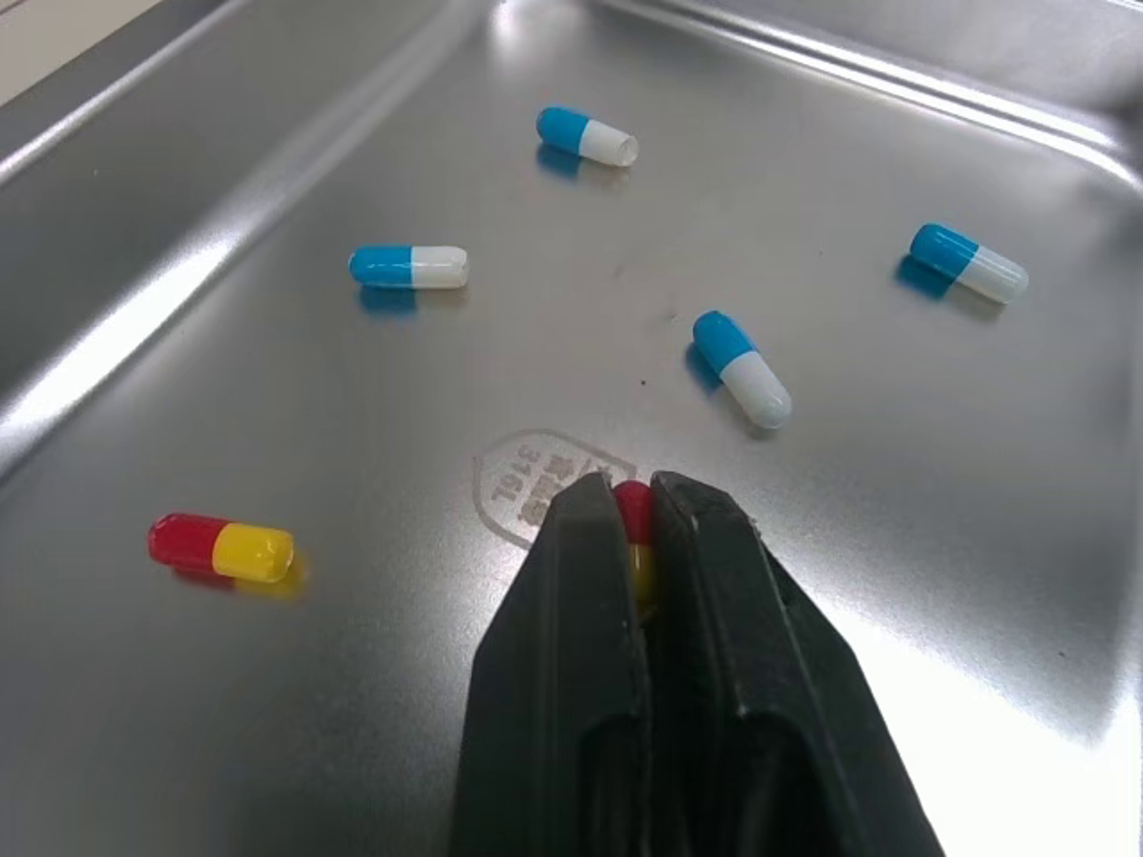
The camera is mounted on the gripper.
Who's farther from the camera here, the red-yellow capsule at [188, 543] or the blue-white capsule at [565, 129]?
The blue-white capsule, I'd say.
Report the longest visible dimension of the red-yellow capsule at [188, 543]. [inches]
Around 0.8 inches, longest side.
